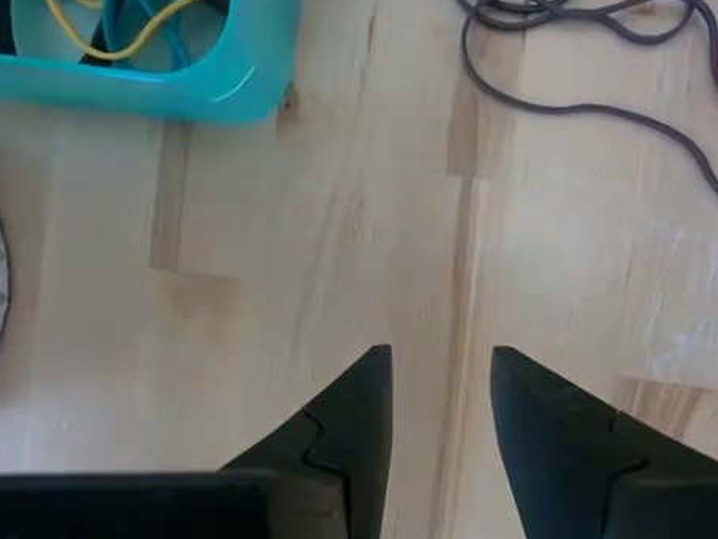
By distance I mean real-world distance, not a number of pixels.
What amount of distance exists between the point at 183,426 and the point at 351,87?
14.3 cm

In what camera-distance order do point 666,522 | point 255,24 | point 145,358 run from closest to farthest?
point 666,522 < point 255,24 < point 145,358

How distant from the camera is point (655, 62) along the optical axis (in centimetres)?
17.3

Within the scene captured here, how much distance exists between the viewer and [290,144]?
193 millimetres

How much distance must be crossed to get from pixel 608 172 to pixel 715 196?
0.038 m

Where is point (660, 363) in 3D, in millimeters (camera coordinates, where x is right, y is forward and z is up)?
(107, 172, -33)

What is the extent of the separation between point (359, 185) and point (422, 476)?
11.0cm

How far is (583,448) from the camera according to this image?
0.062 meters

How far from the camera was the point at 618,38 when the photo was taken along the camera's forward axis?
175mm

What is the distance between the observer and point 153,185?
0.662 ft

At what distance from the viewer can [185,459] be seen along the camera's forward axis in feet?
0.654

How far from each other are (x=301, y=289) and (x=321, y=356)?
26 millimetres

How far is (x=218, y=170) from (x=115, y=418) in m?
0.104

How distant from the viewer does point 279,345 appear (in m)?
0.194

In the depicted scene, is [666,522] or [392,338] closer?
[666,522]

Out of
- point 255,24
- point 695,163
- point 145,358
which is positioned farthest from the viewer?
point 145,358

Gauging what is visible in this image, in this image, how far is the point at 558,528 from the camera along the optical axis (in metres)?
0.070

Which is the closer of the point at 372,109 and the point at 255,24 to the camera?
the point at 255,24

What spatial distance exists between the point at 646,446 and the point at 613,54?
16.0 cm

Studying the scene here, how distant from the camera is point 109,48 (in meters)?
0.188

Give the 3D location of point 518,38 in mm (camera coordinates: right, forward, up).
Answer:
(58, 180, 83)

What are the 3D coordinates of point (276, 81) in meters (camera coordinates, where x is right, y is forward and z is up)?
(-0.028, 0.176, 0.064)

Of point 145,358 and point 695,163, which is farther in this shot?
point 145,358
